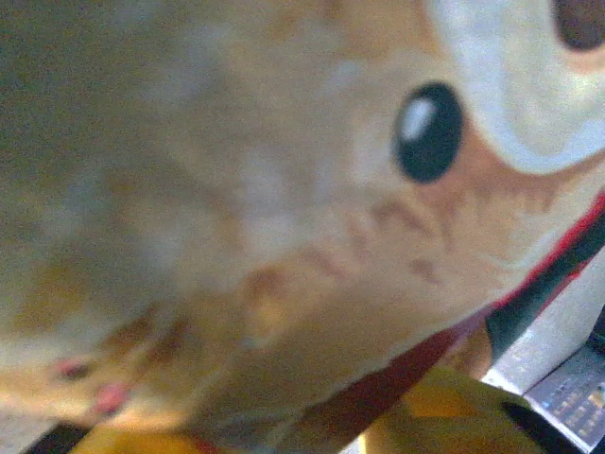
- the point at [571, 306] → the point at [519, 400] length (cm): 37
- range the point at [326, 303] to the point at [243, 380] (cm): 2
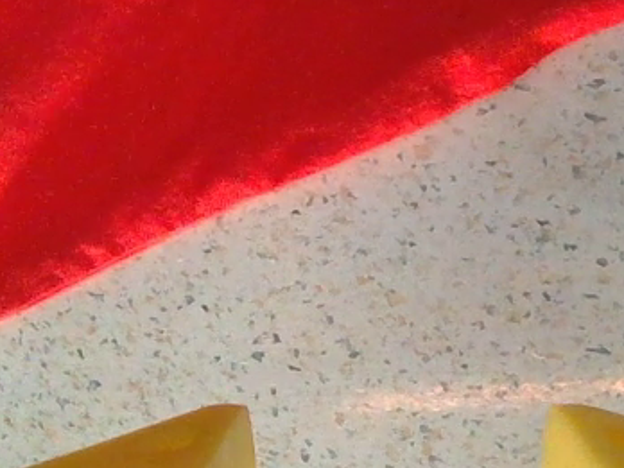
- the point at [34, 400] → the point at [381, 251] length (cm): 16
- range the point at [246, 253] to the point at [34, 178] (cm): 7
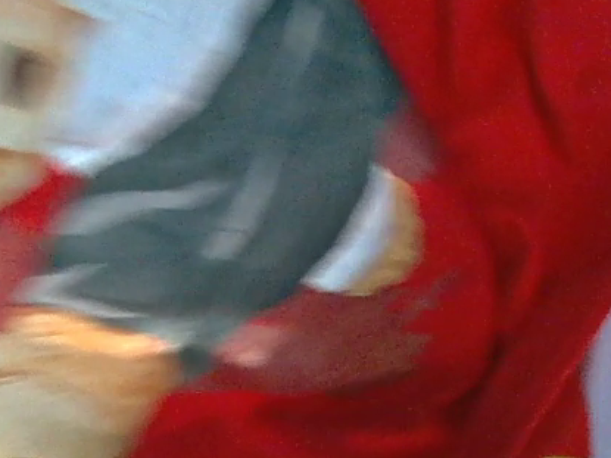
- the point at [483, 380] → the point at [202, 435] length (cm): 8
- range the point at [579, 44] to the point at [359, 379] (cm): 11
